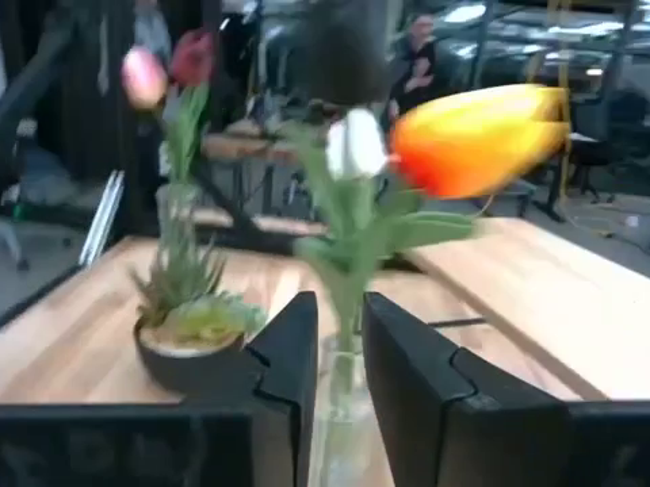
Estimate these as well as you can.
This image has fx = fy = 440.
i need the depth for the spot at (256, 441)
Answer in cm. 3.8 cm
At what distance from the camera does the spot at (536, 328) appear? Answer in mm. 298 mm
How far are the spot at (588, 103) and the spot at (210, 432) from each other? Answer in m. 5.166 m
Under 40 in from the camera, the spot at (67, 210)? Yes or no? Yes
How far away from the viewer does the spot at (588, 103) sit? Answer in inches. 169.8 in
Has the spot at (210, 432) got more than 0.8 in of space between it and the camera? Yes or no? Yes
